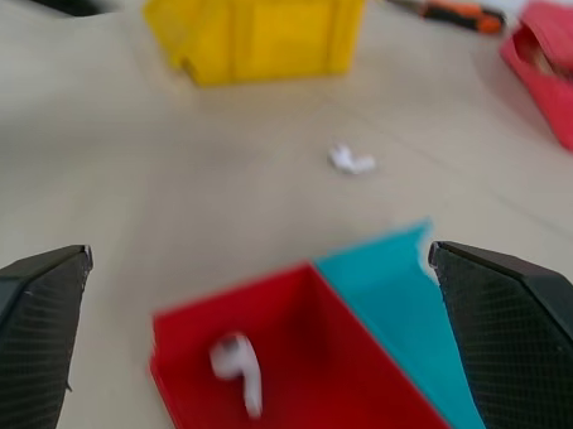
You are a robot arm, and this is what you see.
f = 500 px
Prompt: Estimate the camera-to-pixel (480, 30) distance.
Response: Somewhere near 64cm.

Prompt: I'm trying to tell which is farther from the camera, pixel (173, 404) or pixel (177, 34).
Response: Pixel (177, 34) is the farther one.

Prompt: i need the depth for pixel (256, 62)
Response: It's roughly 42cm from the lens.

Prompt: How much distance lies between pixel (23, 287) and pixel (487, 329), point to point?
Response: I'd say 7cm.

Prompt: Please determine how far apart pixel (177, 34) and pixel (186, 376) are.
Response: Around 29cm, point to point.

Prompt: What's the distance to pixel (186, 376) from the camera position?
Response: I'd estimate 21cm.

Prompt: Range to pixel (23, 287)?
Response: Estimated at 7cm.

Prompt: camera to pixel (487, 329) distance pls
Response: 8cm, roughly.

